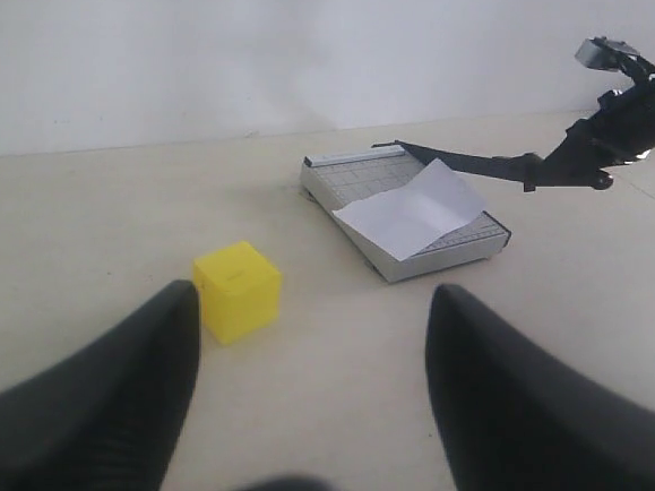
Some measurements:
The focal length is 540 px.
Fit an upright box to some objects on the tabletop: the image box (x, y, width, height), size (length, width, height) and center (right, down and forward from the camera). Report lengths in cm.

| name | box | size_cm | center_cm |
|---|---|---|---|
| yellow cube | [193, 241, 89, 104] | [6.4, 6.3, 6.0] | [-9.0, 4.8, 53.0] |

